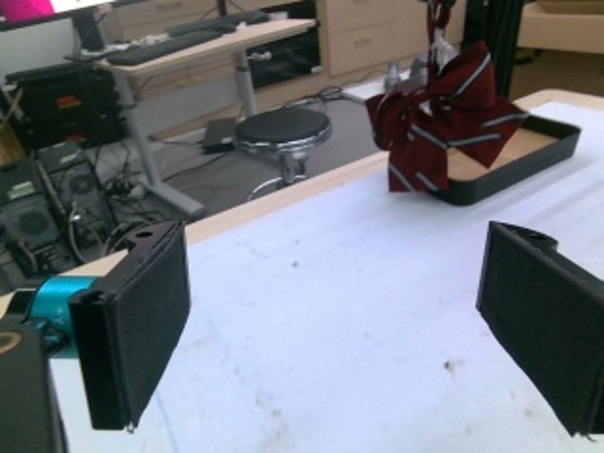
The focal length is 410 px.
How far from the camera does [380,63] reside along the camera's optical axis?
10.125ft

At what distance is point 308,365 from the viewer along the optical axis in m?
0.280

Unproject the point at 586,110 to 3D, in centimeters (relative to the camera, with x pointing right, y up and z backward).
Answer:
(40.5, 16.6, -58.7)

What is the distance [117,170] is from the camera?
2.091m

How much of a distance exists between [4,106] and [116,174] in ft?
2.720

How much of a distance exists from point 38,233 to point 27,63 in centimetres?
156.0

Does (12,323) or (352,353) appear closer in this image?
(12,323)

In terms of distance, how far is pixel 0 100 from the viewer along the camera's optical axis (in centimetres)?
219.9

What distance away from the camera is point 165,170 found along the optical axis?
212.1 centimetres

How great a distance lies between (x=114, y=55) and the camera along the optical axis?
132.2cm

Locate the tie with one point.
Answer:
[436, 117]

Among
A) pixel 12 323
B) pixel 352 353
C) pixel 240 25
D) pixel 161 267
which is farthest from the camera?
pixel 240 25

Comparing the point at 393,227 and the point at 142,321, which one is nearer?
the point at 142,321

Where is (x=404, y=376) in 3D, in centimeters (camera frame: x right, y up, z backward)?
(6.6, -9.7, -26.5)

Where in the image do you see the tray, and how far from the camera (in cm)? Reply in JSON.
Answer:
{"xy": [546, 150], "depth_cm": 44.8}

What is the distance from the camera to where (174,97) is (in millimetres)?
1794

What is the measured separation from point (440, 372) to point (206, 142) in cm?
217.8

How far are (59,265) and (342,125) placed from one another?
66.21 inches

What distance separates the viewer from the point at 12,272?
4.461 feet
